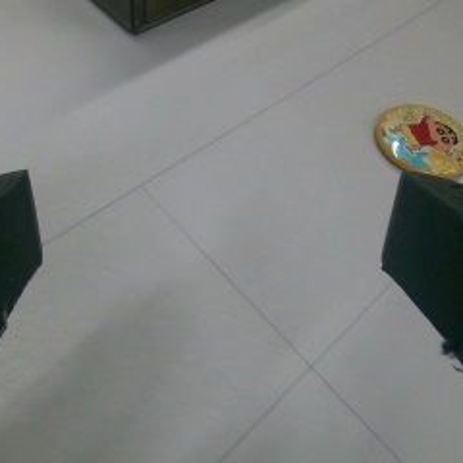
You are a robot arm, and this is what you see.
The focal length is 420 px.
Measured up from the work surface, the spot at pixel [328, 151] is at 0.0 inches.
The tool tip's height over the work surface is 1.9 inches.
